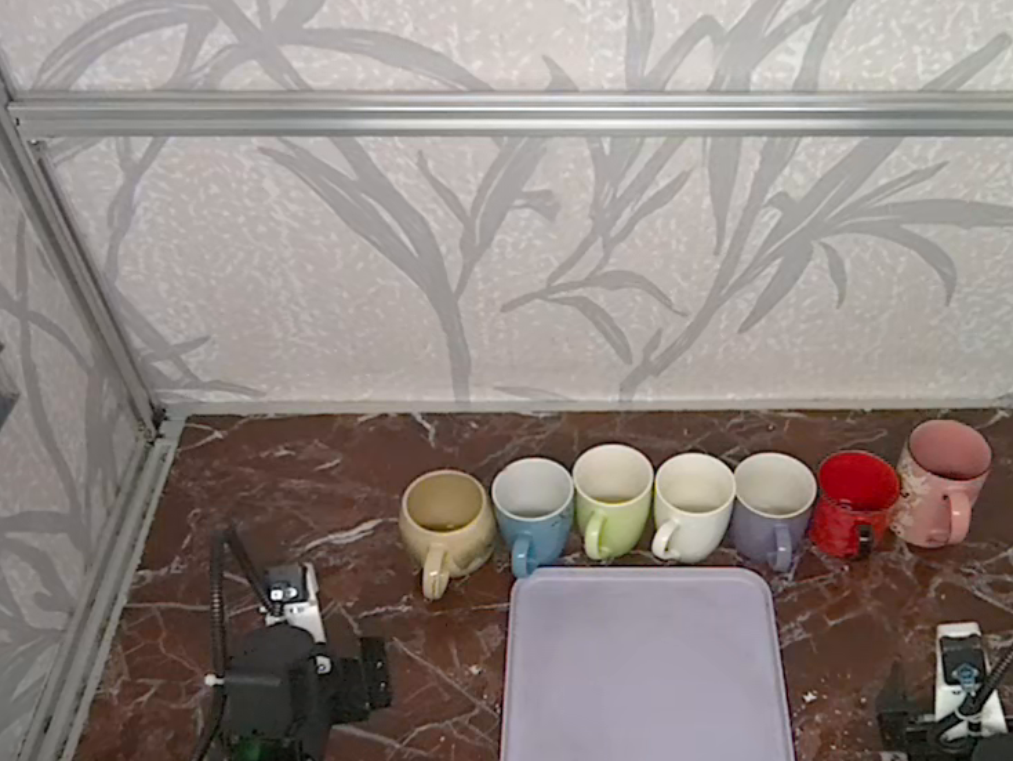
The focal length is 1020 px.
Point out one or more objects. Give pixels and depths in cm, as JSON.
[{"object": "blue mug", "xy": [532, 496], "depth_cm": 106.4}, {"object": "white mug", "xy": [693, 492], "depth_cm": 107.6}, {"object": "lavender mug", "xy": [774, 490], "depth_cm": 107.9}, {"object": "aluminium cage frame", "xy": [36, 116], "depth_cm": 95.9}]
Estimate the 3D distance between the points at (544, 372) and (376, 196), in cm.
29.8
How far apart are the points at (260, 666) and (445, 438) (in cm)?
54.4
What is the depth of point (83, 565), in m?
1.149
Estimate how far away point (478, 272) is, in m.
1.137
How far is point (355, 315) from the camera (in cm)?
118.1
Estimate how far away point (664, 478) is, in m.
1.047
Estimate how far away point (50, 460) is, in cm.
108.3
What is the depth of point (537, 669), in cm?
100.1
